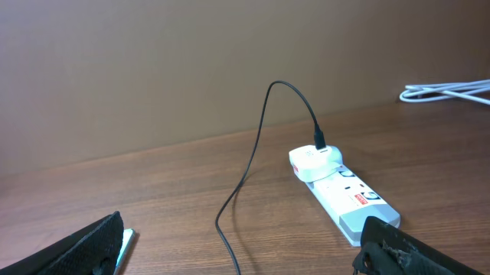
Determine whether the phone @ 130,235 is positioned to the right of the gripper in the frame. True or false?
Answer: False.
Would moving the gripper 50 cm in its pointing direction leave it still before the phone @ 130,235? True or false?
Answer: False.
